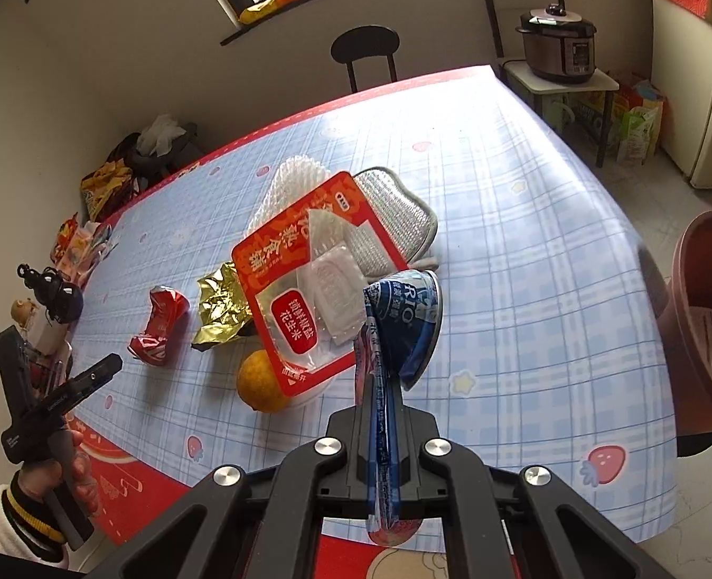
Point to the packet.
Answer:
(306, 286)

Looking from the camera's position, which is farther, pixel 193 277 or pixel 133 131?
pixel 133 131

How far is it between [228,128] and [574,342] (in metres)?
1.587

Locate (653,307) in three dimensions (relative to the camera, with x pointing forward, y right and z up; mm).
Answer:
(147, 195, -10)

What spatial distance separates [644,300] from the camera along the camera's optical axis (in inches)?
5.85

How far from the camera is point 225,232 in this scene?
17.71 inches

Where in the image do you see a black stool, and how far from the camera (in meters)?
(366, 48), 0.809 meters

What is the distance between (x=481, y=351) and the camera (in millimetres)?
221

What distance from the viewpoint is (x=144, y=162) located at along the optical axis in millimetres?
1079

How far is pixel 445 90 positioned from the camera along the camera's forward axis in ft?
1.403

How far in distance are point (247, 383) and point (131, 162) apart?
4.529 feet

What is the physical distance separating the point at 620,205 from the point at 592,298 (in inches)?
47.39

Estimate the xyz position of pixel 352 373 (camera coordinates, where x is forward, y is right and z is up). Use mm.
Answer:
(256, -3, -67)

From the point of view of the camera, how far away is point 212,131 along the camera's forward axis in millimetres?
1323

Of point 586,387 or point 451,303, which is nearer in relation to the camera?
point 586,387

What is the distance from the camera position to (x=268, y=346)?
0.241 meters

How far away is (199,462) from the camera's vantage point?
10.64 inches

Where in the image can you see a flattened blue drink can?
[403,329]

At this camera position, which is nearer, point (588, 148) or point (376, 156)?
point (376, 156)

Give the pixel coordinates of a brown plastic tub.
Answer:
[696, 276]

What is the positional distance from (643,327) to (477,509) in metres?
0.184
